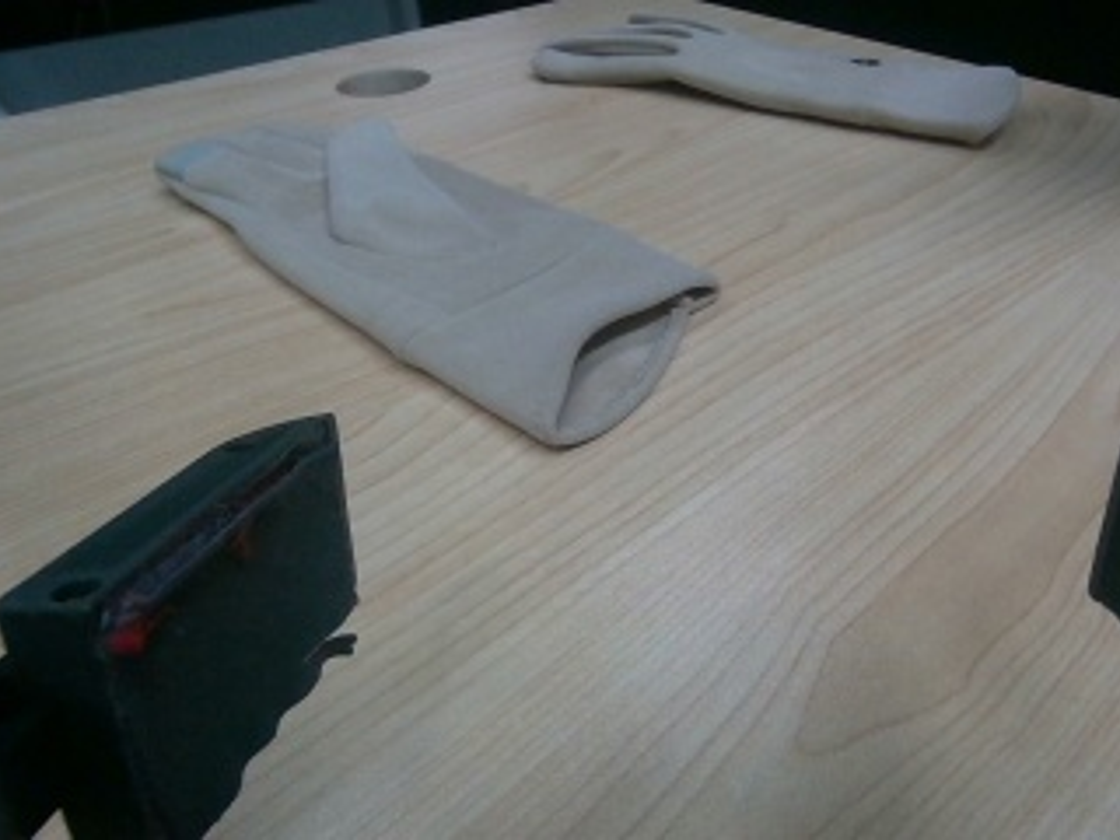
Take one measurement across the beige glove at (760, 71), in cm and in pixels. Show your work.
Physical span: about 23.5 cm
Endpoints: (561, 42), (1011, 109)
Span in the image = sqrt((1011 - 561)^2 + (109 - 42)^2) = 455 px
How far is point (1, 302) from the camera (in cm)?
24.2
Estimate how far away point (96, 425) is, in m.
0.195
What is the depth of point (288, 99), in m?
0.393
